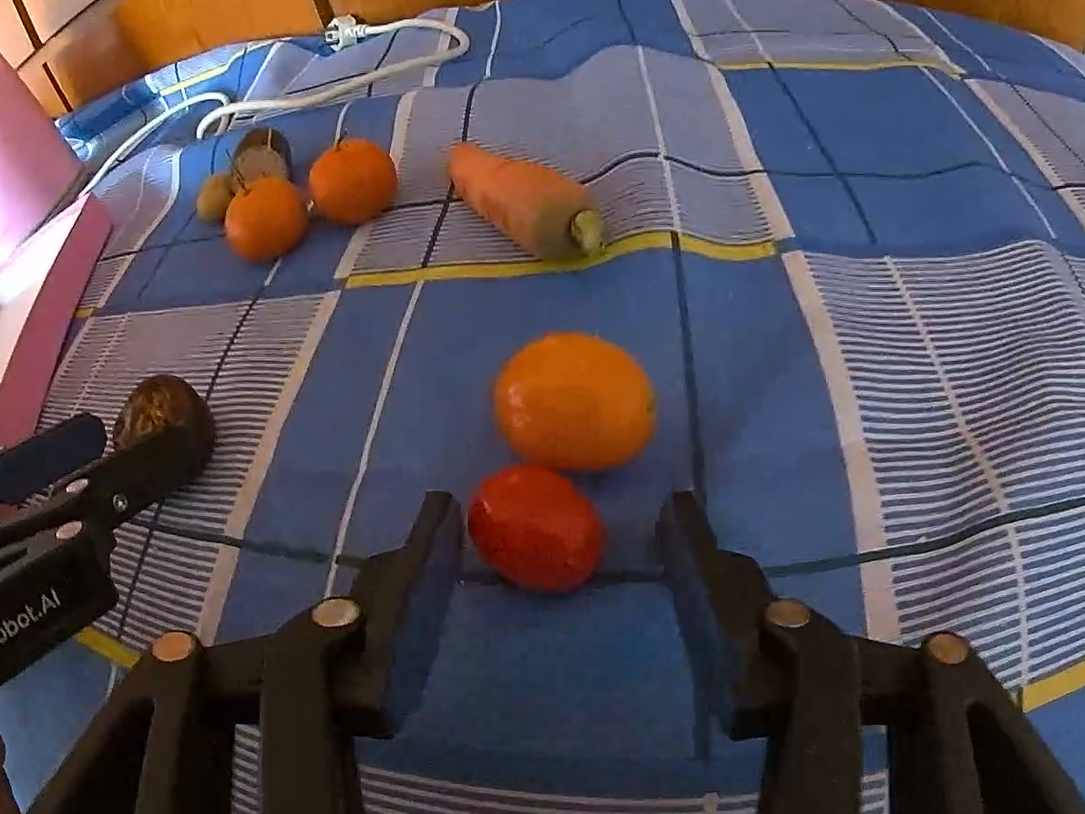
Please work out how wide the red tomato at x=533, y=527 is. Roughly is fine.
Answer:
3 centimeters
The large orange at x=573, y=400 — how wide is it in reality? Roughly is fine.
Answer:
4 centimeters
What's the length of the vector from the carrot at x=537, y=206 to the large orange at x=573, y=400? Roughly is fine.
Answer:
8 centimeters
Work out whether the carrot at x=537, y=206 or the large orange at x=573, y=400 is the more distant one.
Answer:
The carrot
